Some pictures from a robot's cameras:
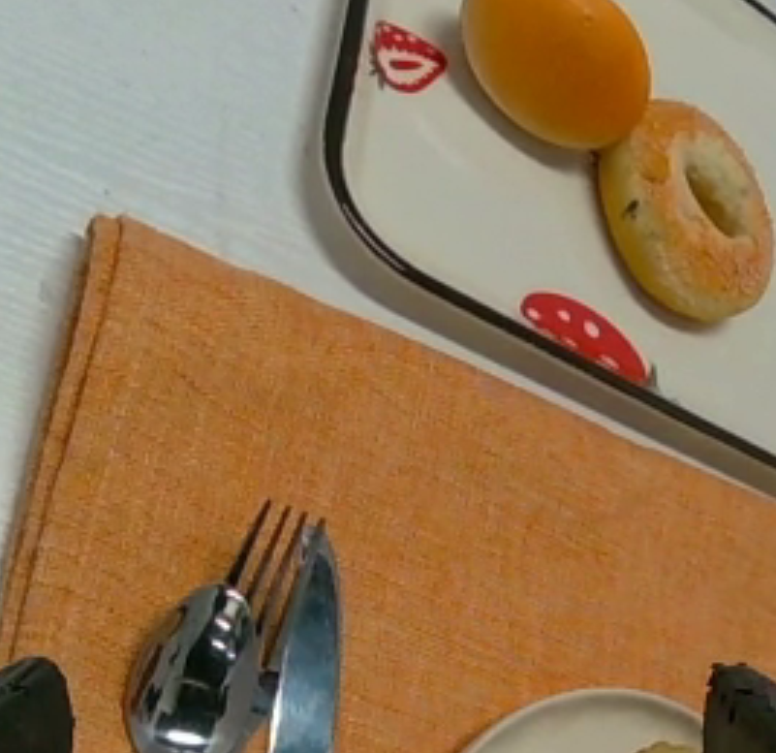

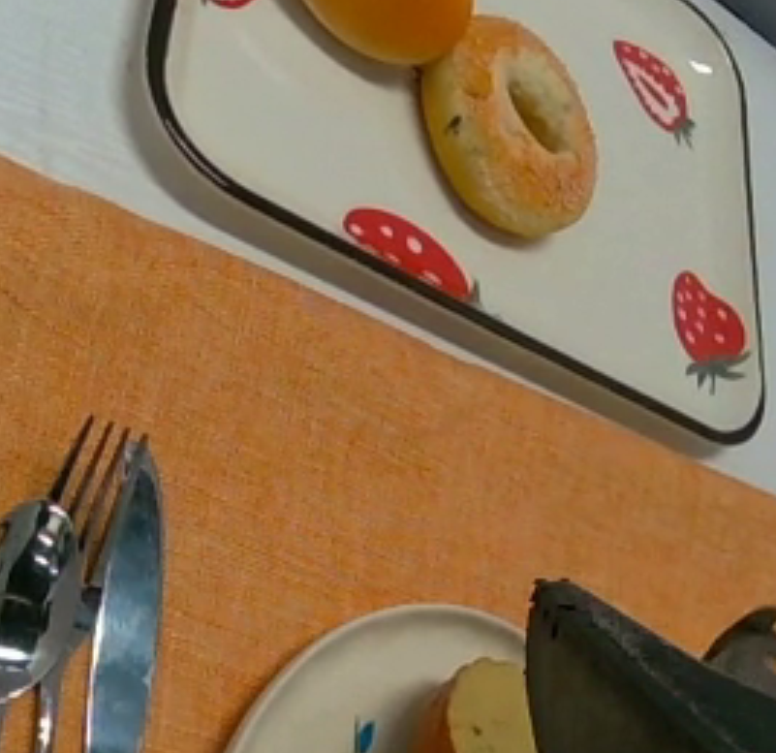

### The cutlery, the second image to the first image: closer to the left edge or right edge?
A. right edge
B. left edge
A. right edge

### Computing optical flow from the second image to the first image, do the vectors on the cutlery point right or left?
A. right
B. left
A. right

